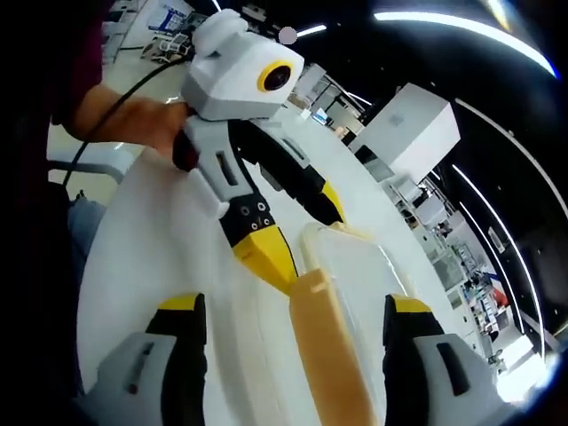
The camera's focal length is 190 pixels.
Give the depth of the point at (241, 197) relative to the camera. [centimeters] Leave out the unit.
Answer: 10.3
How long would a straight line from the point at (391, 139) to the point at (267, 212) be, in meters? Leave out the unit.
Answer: 3.475
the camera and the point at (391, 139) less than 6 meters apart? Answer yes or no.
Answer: yes
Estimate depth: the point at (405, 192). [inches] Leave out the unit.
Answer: 100.5
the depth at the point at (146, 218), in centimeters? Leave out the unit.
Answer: 12.8
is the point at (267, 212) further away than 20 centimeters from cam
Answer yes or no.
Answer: no
